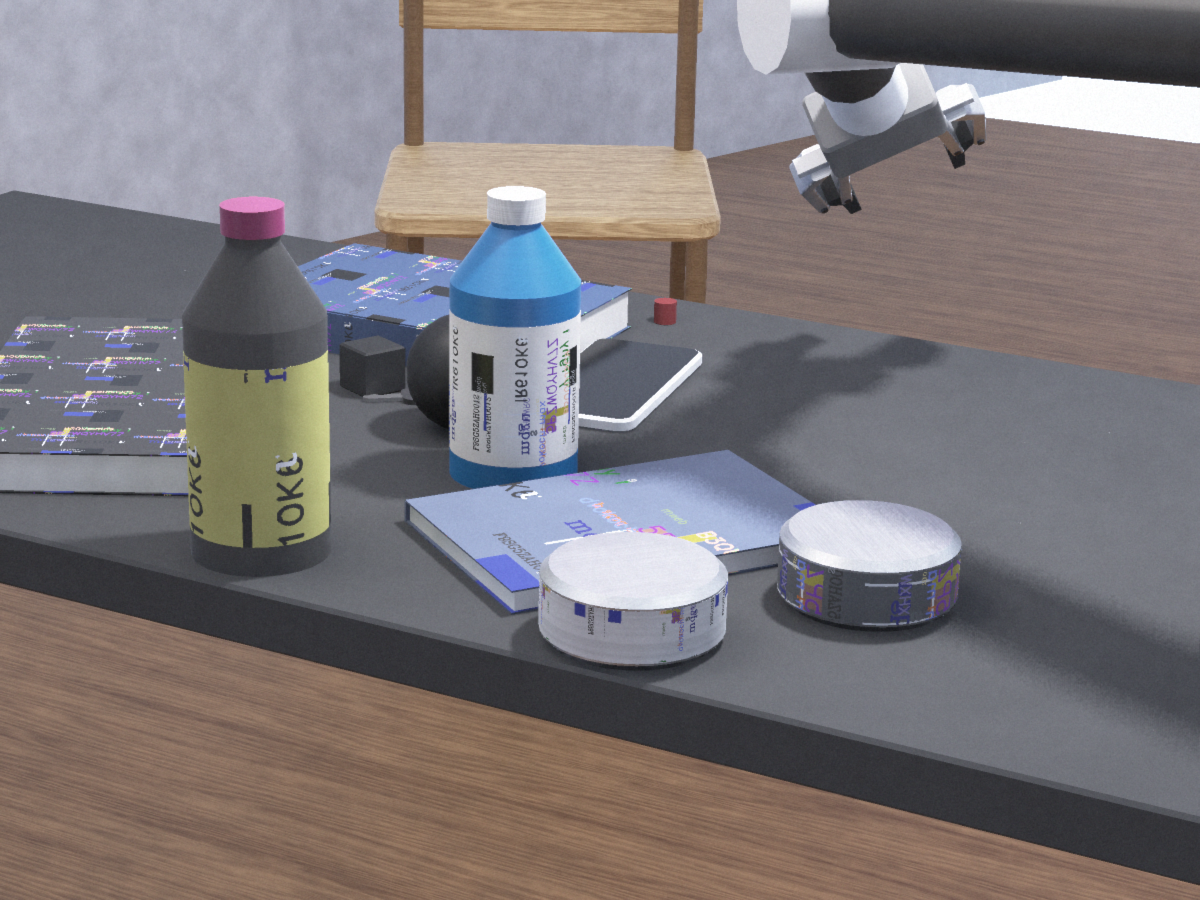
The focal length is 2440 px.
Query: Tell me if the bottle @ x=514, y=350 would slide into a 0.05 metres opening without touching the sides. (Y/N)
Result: N
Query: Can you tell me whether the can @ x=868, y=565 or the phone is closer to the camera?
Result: The can
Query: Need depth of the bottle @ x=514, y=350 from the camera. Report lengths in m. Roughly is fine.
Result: About 1.2 metres
